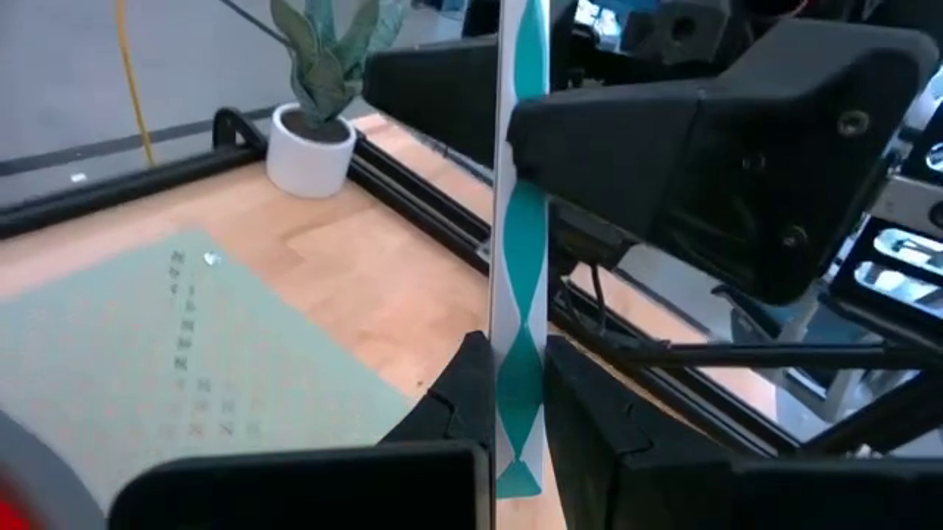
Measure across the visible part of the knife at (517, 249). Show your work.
Real size ≈ 1.2 cm
Endpoints: (490, 249), (548, 249)
Size in the image = 548 - 490 = 58 px
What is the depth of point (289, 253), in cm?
50.4
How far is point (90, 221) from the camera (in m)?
0.43
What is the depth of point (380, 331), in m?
0.48
